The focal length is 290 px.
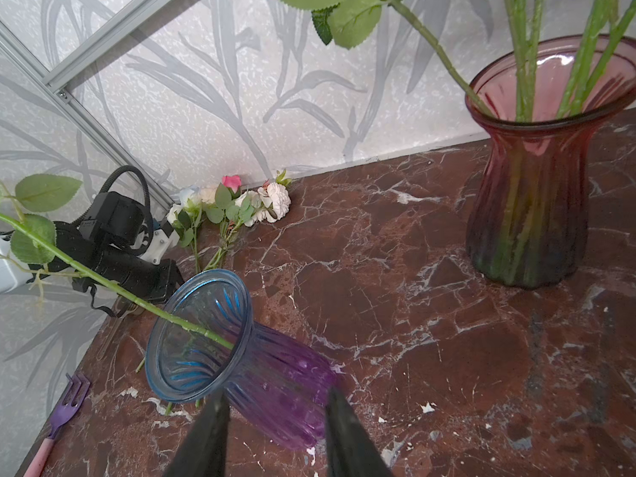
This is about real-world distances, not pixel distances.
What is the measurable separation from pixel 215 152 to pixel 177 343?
1.837 ft

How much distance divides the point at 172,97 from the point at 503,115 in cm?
60.6

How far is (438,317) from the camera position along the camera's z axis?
382 millimetres

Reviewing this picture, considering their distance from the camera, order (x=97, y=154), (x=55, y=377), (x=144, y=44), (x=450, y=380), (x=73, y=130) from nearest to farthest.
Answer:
(x=450, y=380) → (x=144, y=44) → (x=55, y=377) → (x=73, y=130) → (x=97, y=154)

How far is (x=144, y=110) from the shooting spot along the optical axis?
24.65 inches

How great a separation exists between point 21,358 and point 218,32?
2.454 feet

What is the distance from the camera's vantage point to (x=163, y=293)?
0.439 m

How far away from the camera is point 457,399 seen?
329mm

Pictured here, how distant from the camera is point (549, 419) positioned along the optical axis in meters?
0.300

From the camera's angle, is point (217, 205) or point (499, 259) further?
point (217, 205)

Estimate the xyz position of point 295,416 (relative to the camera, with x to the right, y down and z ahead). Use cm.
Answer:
(-2.5, 17.0, 29.2)

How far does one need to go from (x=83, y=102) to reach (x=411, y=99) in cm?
75.1

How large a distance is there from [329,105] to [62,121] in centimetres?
65.4

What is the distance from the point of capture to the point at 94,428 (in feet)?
1.507

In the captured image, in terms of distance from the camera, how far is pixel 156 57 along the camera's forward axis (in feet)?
1.728

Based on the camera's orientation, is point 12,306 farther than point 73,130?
No

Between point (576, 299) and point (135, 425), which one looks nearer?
point (576, 299)

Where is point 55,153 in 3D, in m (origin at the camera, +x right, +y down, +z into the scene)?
(-0.637, -0.193, 0.600)

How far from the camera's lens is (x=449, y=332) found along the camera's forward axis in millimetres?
369

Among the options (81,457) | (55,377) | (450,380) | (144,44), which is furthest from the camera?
(55,377)

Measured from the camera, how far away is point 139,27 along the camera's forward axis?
48.7 cm

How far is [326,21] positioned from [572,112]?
20.3 cm

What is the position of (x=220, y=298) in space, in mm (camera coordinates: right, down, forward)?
(-90, 51, 249)
